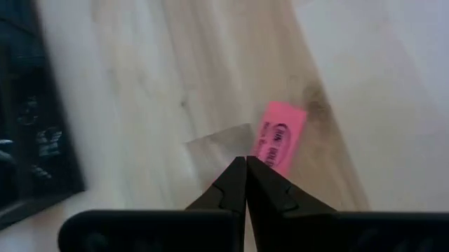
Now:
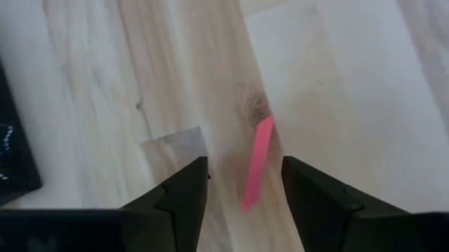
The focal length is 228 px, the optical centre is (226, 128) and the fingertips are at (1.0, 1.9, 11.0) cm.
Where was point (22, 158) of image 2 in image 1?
[68, 159]
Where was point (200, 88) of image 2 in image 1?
[248, 83]
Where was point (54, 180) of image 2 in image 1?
[97, 183]
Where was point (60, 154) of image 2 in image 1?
[104, 155]
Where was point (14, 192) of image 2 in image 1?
[61, 194]
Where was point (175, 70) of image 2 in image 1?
[221, 66]
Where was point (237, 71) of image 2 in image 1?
[289, 63]
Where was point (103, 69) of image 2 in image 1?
[147, 69]
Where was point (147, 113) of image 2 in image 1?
[192, 111]
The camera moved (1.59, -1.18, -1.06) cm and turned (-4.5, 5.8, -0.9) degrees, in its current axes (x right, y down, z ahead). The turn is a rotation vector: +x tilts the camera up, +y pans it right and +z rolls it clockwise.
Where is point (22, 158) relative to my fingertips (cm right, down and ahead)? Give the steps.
In image 1: (68, 159)
Lens distortion: small
With the camera's turn undone = (68, 159) rotated by (4.5, -5.8, 0.9) degrees = (32, 140)
Disparity in y = 140 - 158 = -18 px
Pixels from centre = 140 - 128 = 12 px
Depth = (focal length × move down - pixels from centre × move ahead) / disparity = (228 × (-1.18) - 12 × (-1.06)) / (-18) = (-269.04 - (-12.72)) / (-18) = -256.32 / (-18) = 14.2 cm
Right of the camera ≈ -12.9 cm
Down from the camera ≈ 1.9 cm
From the fingertips = (right, down, depth) - fingertips = (-12.9, 1.9, 14.2) - (1.0, 1.9, 11.0) = (-13.9, 0.0, 3.2) cm
Would the fingertips close on that exact spot? no
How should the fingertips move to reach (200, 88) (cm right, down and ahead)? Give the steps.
In image 1: (248, 83)
Lens distortion: small
With the camera's turn undone = (248, 83) rotated by (4.5, -5.8, 0.9) degrees = (226, 64)
Disparity in x = 226 - 200 = 26 px
Pixels from centre = 226 - 226 = 0 px
Depth = (focal length × move right - pixels from centre × move ahead) / disparity = (228 × 1.59 - 0 × (-1.06)) / 26 = (362.52 - 0) / 26 = 362.52 / 26 = 13.9 cm
Right of the camera = (x - centre x) × depth / focal length = (200 - 226) × 13.9 / 228 = -1.6 cm
Down from the camera = (y - centre y) × depth / focal length = (88 - 128) × 13.9 / 228 = -2.4 cm
From the fingertips = (right, down, depth) - fingertips = (-1.6, -2.4, 13.9) - (1.0, 1.9, 11.0) = (-2.6, -4.3, 2.9) cm
Would the fingertips close on that exact spot? no
